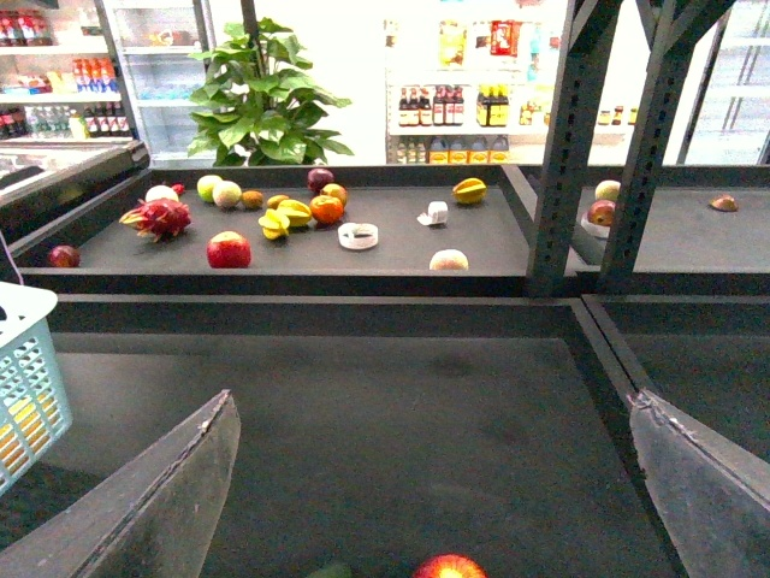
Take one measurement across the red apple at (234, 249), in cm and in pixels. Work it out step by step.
Physical span ≈ 9.9 cm
Opposite edges: (207, 249), (250, 249)
Span in pixels = 250 - 207 = 43 px
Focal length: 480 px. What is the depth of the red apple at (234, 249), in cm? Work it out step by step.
Distance = focal length · physical span / span in pixels = 480 · 9.9 / 43 = 110.5 cm
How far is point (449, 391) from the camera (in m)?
0.761
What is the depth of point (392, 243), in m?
1.276
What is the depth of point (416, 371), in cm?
80.4
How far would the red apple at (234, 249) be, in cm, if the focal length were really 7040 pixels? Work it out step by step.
Distance = focal length · physical span / span in pixels = 7040 · 9.9 / 43 = 1620.8 cm
